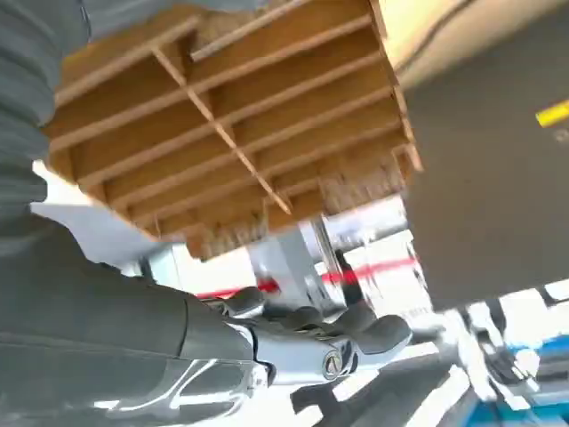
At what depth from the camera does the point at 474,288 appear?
0.343 m

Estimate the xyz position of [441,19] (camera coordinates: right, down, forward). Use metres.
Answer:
(0.142, -0.177, 0.340)

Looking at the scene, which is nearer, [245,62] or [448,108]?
[245,62]

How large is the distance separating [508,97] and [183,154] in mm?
320

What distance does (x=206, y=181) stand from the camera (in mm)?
289

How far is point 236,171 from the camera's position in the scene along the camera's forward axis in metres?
0.283

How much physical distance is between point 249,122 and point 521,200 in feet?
0.841

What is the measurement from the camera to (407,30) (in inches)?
13.56

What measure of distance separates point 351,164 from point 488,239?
168 millimetres

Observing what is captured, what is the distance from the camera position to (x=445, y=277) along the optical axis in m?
0.364

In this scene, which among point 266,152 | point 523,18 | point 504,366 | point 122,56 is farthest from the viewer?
point 504,366

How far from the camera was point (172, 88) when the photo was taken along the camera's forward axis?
8.77 inches

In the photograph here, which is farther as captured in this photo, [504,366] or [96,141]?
[504,366]

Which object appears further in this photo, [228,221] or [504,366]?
[504,366]

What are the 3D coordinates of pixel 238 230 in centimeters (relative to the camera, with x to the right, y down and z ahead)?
(-3.5, 1.4, 30.4)

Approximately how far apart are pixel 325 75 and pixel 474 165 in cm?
22.7

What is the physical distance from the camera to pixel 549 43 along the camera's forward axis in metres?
0.359

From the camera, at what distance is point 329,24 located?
20.3cm

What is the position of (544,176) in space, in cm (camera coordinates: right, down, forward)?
(23.4, -3.3, 32.9)

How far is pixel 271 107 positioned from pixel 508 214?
0.794 ft

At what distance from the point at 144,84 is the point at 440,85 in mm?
334

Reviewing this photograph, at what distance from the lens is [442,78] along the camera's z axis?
43.0 cm

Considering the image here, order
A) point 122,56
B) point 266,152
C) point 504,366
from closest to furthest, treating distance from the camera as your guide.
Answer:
point 122,56, point 266,152, point 504,366
